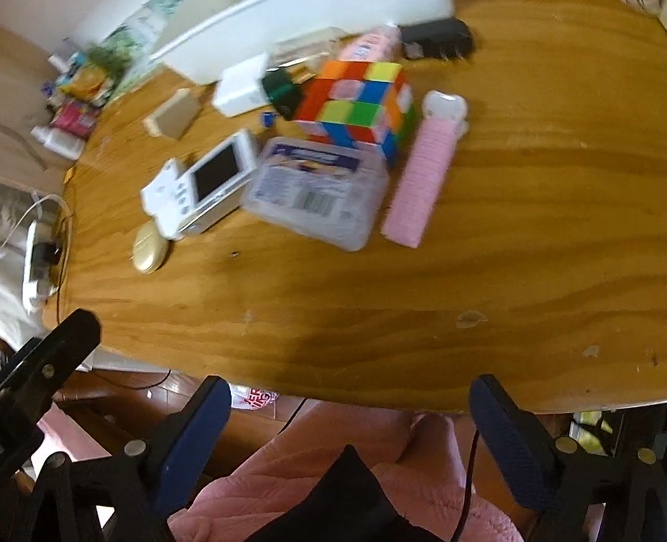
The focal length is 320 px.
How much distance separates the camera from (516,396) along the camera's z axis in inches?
6.81

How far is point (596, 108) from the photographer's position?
17.3cm

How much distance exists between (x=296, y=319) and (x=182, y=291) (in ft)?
0.43

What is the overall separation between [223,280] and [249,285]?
30 mm

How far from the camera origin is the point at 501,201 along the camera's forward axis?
19.6 centimetres

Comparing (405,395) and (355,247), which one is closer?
(405,395)

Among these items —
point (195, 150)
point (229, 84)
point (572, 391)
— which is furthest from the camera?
point (195, 150)

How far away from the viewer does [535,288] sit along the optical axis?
0.18 metres

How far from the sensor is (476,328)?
190 mm

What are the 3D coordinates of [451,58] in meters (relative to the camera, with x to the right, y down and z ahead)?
(0.100, -0.189, 0.224)

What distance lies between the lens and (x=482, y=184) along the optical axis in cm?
20.3

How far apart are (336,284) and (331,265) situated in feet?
0.05

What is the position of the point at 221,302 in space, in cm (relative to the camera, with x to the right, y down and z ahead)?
(-9.7, 2.6, 26.7)

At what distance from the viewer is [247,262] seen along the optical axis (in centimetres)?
26.3

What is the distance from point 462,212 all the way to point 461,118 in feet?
0.23

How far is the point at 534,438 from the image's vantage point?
0.06 metres

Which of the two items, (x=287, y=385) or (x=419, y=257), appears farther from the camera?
(x=287, y=385)

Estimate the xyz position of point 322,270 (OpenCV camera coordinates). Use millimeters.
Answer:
(-8, -1, 236)

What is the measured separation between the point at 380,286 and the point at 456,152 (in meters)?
0.11

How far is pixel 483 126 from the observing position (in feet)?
0.68

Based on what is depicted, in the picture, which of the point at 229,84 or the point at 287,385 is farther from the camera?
the point at 229,84

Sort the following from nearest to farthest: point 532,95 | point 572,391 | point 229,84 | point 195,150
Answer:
1. point 572,391
2. point 532,95
3. point 229,84
4. point 195,150

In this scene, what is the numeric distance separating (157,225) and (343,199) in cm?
20.9
